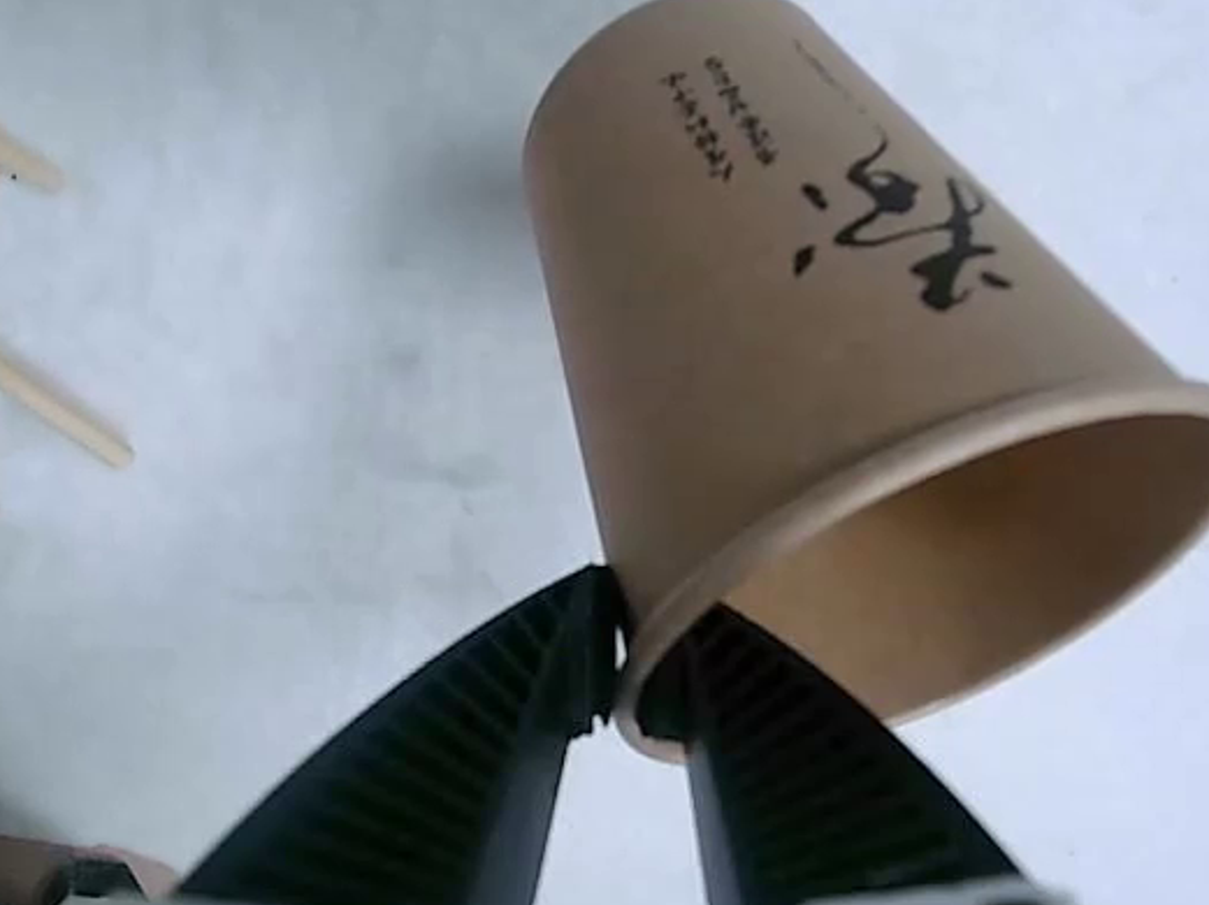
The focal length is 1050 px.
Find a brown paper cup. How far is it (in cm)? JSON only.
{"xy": [869, 428], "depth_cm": 10.1}
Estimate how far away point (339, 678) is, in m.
0.252
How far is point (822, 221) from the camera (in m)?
0.120
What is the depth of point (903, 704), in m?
0.158
